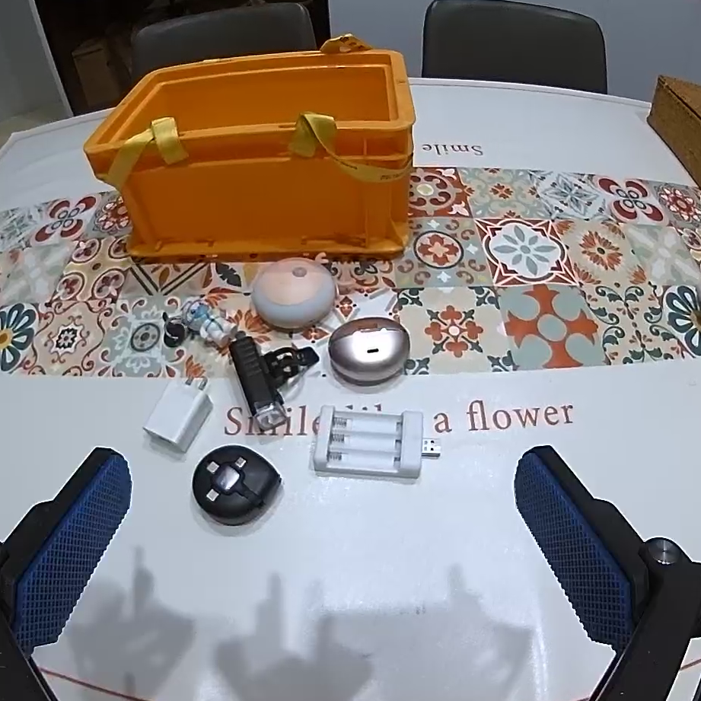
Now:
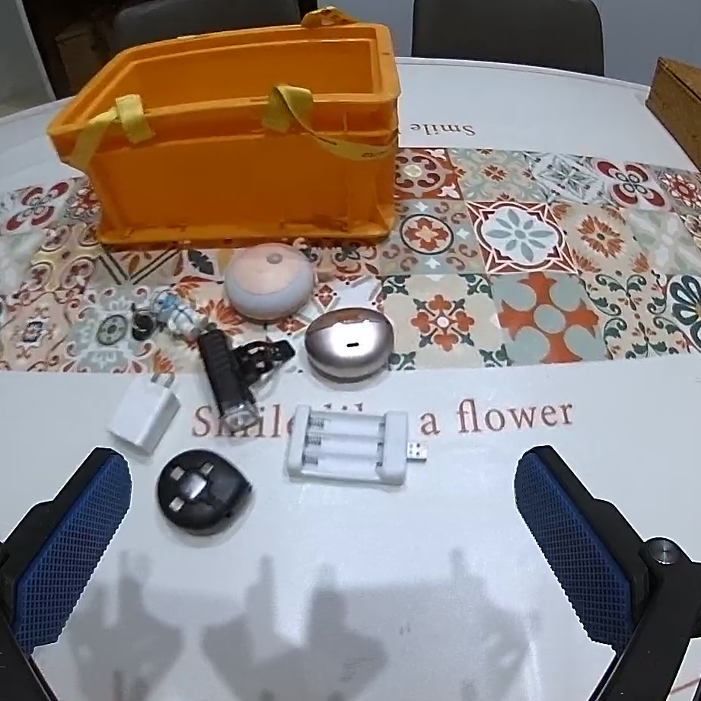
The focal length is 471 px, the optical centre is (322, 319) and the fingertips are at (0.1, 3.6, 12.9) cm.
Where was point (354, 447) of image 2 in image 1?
[374, 444]
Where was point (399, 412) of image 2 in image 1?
[415, 412]
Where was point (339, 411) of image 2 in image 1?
[360, 411]
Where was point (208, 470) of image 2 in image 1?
[241, 464]
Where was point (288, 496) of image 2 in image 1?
[314, 488]
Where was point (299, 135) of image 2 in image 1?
[323, 159]
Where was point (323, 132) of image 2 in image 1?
[345, 157]
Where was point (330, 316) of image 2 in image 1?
[351, 325]
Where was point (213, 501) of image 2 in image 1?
[246, 492]
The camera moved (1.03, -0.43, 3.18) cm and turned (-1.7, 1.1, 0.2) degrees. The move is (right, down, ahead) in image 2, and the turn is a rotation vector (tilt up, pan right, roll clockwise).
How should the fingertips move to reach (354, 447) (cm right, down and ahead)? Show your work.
In image 1: (374, 444)
Lens distortion: small
Corrected for the turn = (374, 444) rotated by (1.7, -1.1, -0.2) degrees = (365, 429)
Parallax in y = 429 − 447 = -18 px
Pixels from centre = 429 − 319 = 110 px
Depth = (focal length × move down − pixels from centre × move ahead) / parallax = (471 × (-0.43) − 110 × 3.18) / (-18) = (-202.53 − 349.8) / (-18) = -552.33 / (-18) = 30.7 cm
Right of the camera ≈ 2.1 cm
Down from the camera ≈ 8.6 cm
Offset = (right, down, depth) − fingertips = (2.1, 8.6, 30.7) − (0.1, 3.6, 12.9) = (2.0, 5.0, 17.8) cm
Would closing now pinch that exact spot? no
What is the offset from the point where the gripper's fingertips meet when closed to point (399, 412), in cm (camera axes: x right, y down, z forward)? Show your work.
In image 1: (415, 412)
Lens distortion: small
Corrected for the turn = (415, 412) rotated by (1.7, -1.1, -0.2) degrees = (405, 397)
Parallax in y = 397 − 412 = -15 px
Pixels from centre = 397 − 319 = 78 px
Depth = (focal length × move down − pixels from centre × move ahead) / parallax = (471 × (-0.43) − 78 × 3.18) / (-15) = (-202.53 − 248.04) / (-15) = -450.57 / (-15) = 30.0 cm
Right of the camera ≈ 5.1 cm
Down from the camera ≈ 6.0 cm
Offset = (right, down, depth) − fingertips = (5.1, 6.0, 30.0) − (0.1, 3.6, 12.9) = (5.0, 2.4, 17.1) cm
Would closing now pinch that exact spot? no
